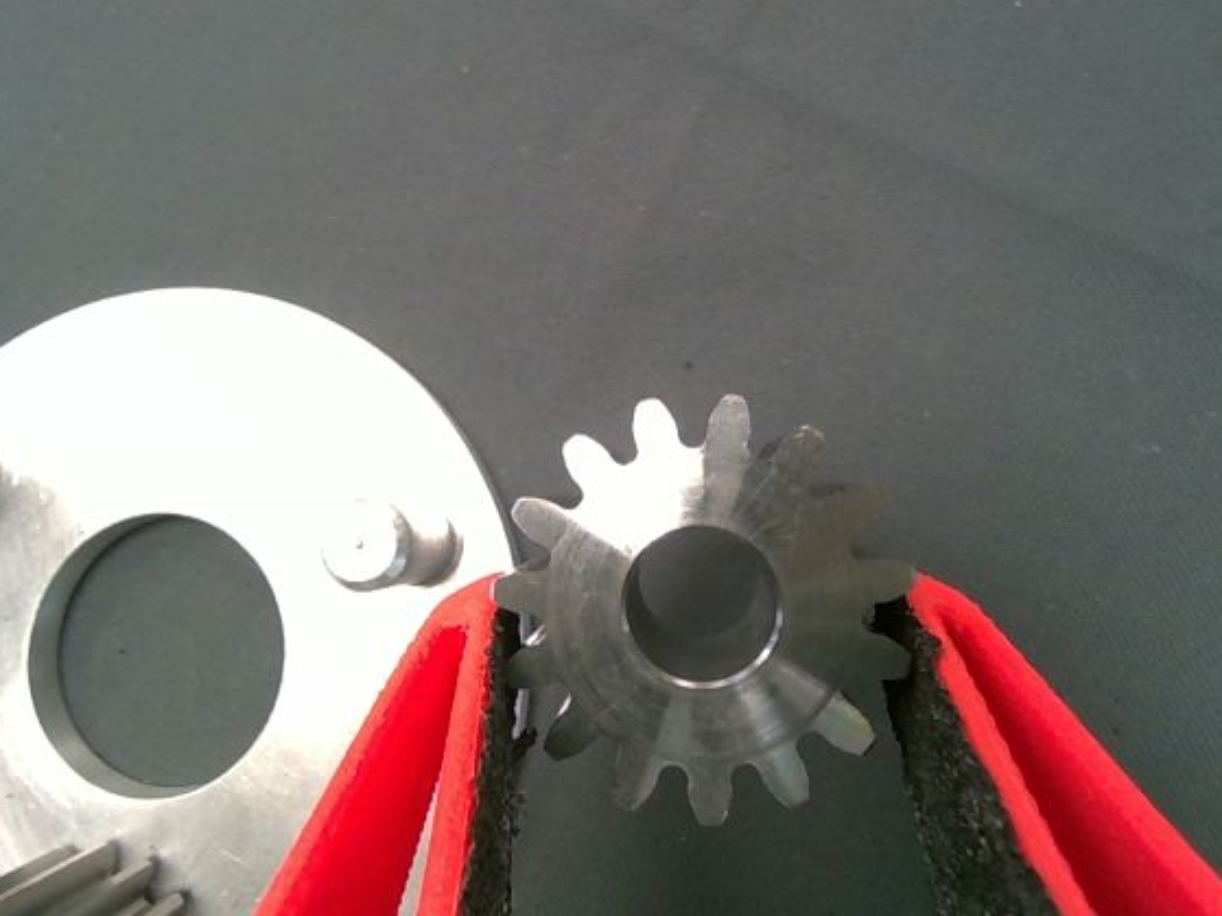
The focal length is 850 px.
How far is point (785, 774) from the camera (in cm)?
8.1
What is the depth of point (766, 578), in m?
0.083
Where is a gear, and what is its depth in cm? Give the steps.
Location: (711, 685)
Edge pixels: (632, 461), (802, 802)
Apparent size = √((802 - 632)² + (802 - 461)²) = 381 px
True size ≈ 3.7 cm
Distance = focal length × true size / apparent size = 850 × 3.7 / 381 = 8.3 cm
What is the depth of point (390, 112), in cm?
16.9
